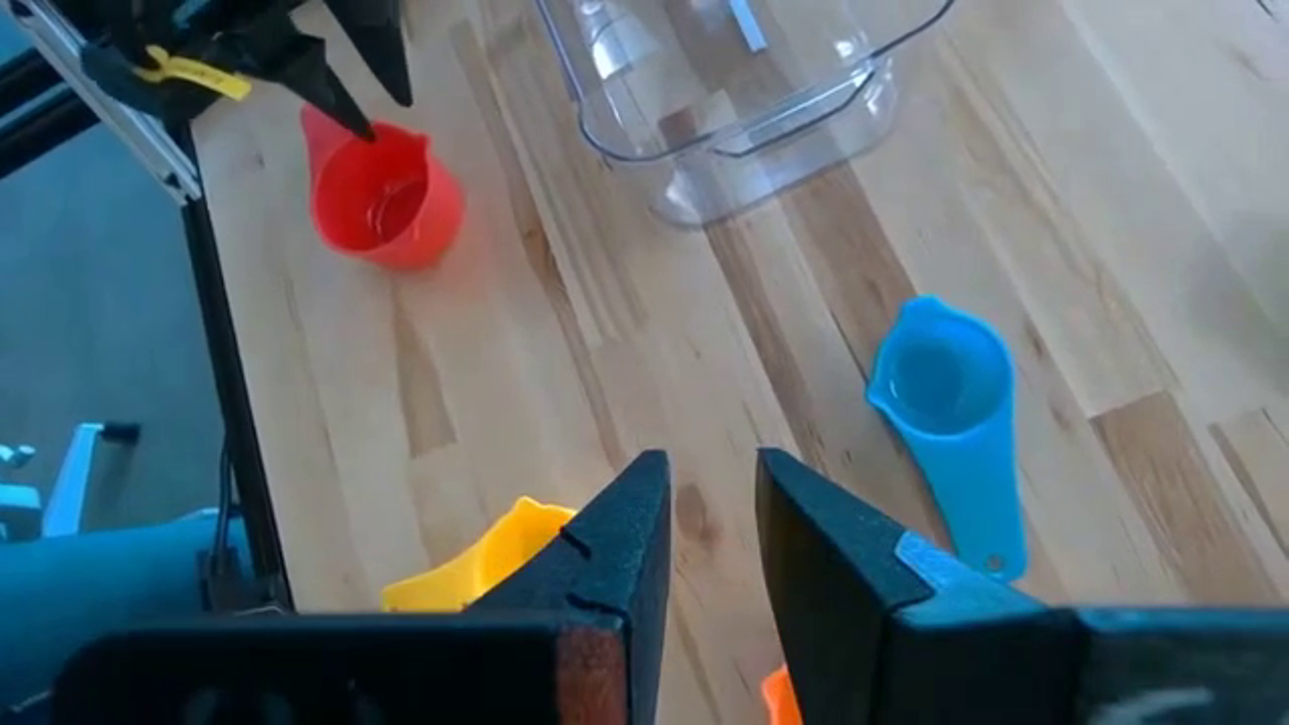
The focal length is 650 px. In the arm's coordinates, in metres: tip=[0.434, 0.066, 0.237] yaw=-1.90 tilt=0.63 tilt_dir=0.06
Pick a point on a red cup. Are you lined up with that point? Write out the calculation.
Red cup: at (387, 202)
Where the gripper would land if lowered straight down: (806, 498)
Offset right in the picture ≈ -0.256 m
Offset up in the picture ≈ 0.190 m
Picture right, in the arm's axes = (cos(yaw), sin(yaw)) = (cos(-1.90), sin(-1.90)) = (-0.323, -0.946)
Picture up, in the arm's axes = (-sin(yaw), cos(yaw)) = (0.946, -0.323)
Move = offset right × picture right + offset up × picture up = -0.256 × (-0.323, -0.946) + 0.190 × (0.946, -0.323) = (0.262, 0.181) m
Target = tip + move = (0.434, 0.066) + (0.262, 0.181) = (0.696, 0.247) m
Distance to move = √(0.262² + 0.181²) = 0.318 m
Lined up (within 0.02 m)? 0.318 ≥ 0.02, so no
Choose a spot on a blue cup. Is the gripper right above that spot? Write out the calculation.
Blue cup: at (941, 389)
Where the gripper would land if lowered straight down: (806, 498)
Offset right in the picture ≈ 0.068 m
Offset up in the picture ≈ 0.051 m
Picture right, in the arm's axes = (cos(yaw), sin(yaw)) = (cos(-1.90), sin(-1.90)) = (-0.323, -0.946)
Picture up, in the arm's axes = (-sin(yaw), cos(yaw)) = (0.946, -0.323)
Move = offset right × picture right + offset up × picture up = 0.068 × (-0.323, -0.946) + 0.051 × (0.946, -0.323) = (0.026, -0.081) m
Target = tip + move = (0.434, 0.066) + (0.026, -0.081) = (0.460, -0.015) m
Distance to move = √(0.026² + (-0.081)²) = 0.085 m
Lined up (within 0.02 m)? 0.085 ≥ 0.02, so no
